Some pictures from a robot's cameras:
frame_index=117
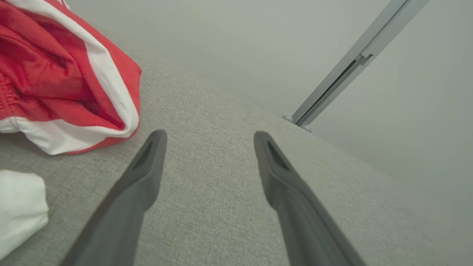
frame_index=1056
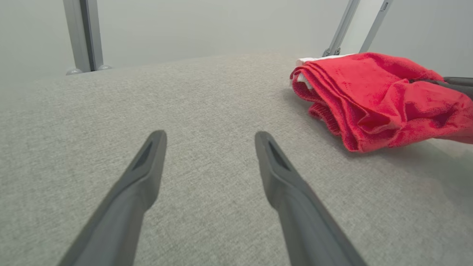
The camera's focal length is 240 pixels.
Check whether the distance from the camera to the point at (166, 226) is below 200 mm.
Yes
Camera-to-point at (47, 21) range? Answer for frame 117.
134 mm
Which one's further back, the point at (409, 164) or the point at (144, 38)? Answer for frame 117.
The point at (409, 164)
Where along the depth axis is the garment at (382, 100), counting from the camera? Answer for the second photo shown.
234 mm
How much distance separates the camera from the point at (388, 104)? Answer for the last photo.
225 mm
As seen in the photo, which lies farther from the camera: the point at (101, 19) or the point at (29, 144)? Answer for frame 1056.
The point at (101, 19)
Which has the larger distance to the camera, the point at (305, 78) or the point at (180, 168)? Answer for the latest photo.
The point at (305, 78)
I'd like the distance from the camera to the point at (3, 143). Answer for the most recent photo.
157 mm
